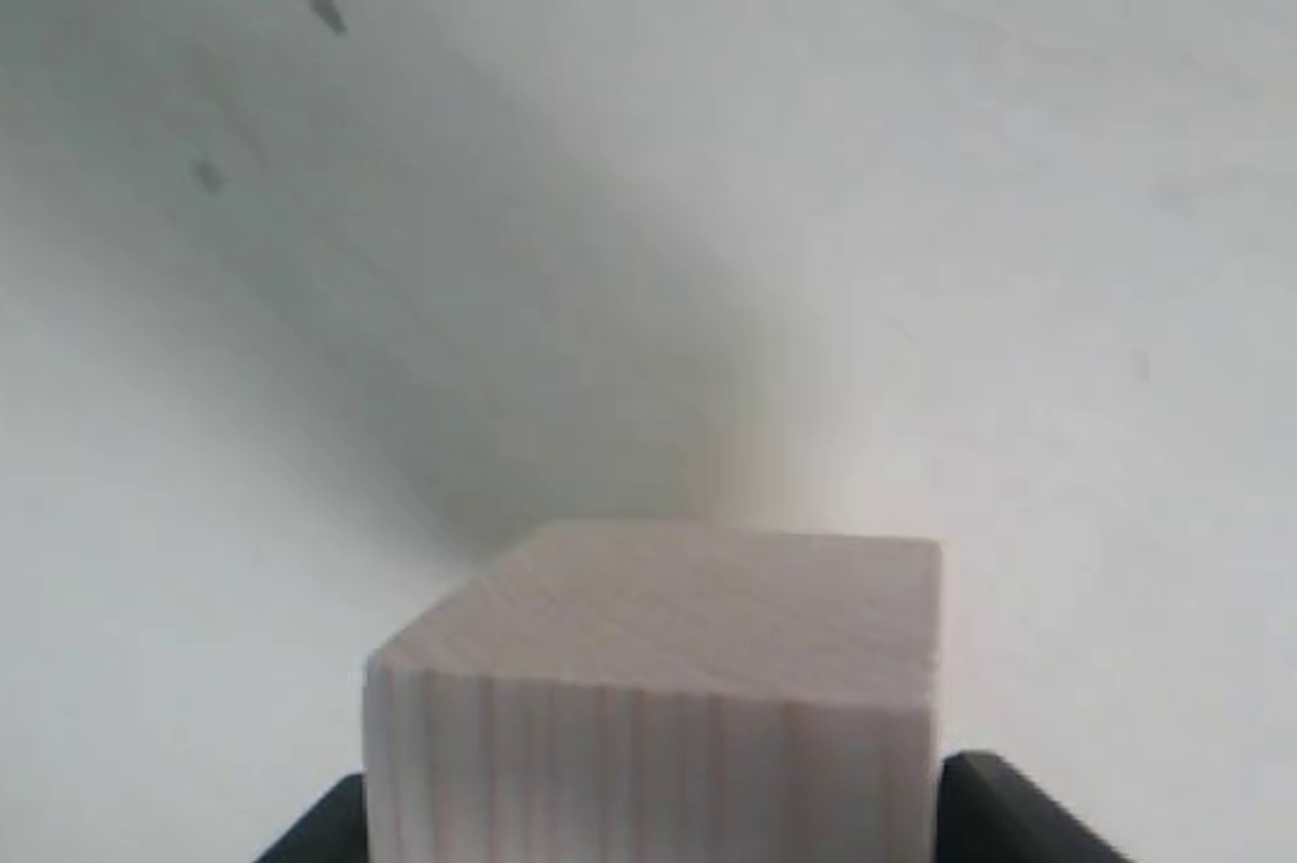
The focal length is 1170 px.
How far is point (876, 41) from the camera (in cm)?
14.0
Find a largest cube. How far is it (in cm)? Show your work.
Location: (649, 744)
Opposite edges: (373, 834), (928, 834)
Size in the image = 928 − 373 = 555 px
True size ≈ 4.6 cm
Distance = focal length × true size ÷ size in the image = 1170 × 4.6 ÷ 555 = 9.7 cm
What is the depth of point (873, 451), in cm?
16.0
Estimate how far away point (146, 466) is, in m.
0.20
